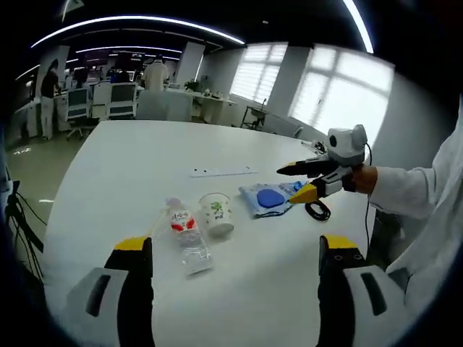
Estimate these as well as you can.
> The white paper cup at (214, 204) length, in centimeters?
My estimate is 9.7 cm.
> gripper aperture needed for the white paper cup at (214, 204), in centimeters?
That'd be about 5.7 cm.
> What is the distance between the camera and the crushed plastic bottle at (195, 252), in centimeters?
The depth is 21.8 cm.
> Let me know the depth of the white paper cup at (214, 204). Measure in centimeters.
The depth is 32.0 cm.
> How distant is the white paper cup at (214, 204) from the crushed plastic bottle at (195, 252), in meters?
Looks like 0.121 m.
